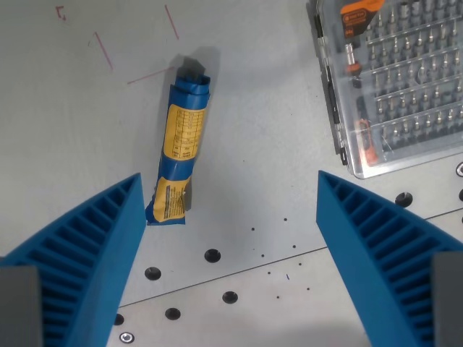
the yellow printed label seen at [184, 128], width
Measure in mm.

roughly 30 millimeters

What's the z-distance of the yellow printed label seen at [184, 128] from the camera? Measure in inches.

Maybe 15.0 inches.

